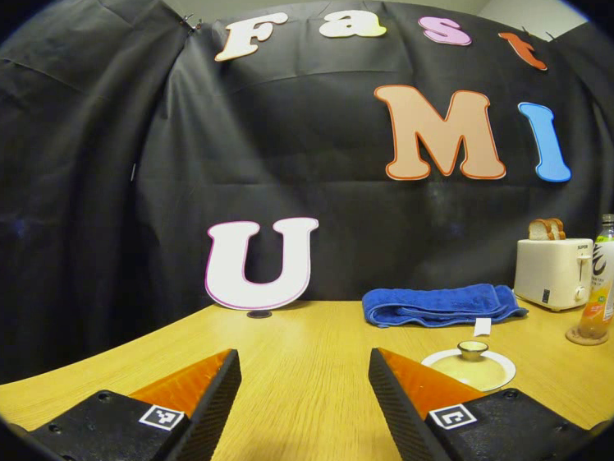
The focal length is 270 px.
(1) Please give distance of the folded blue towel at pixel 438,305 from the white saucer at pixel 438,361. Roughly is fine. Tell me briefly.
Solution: They're about 23 centimetres apart.
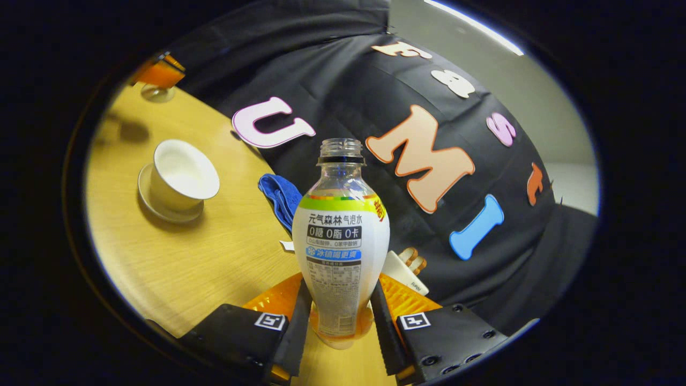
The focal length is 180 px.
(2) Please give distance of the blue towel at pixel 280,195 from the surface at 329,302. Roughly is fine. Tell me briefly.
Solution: They're about 36 centimetres apart.
